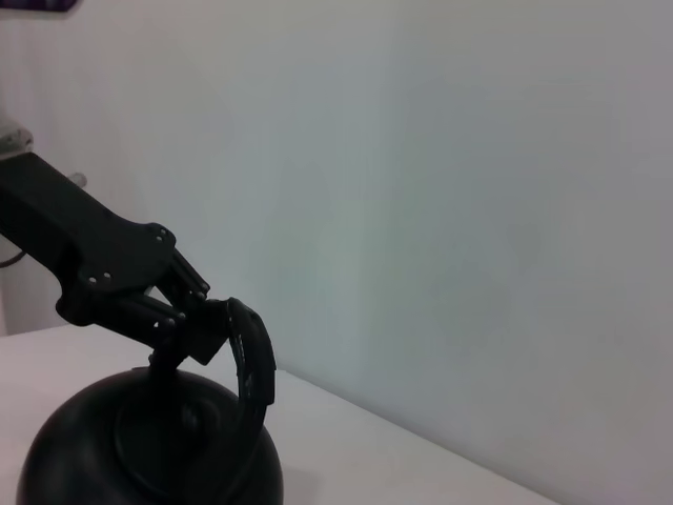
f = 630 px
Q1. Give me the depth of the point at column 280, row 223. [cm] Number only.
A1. 62.6

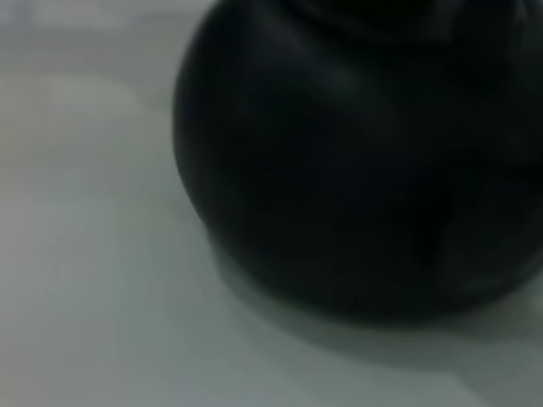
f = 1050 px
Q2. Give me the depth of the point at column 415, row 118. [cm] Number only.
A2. 26.2

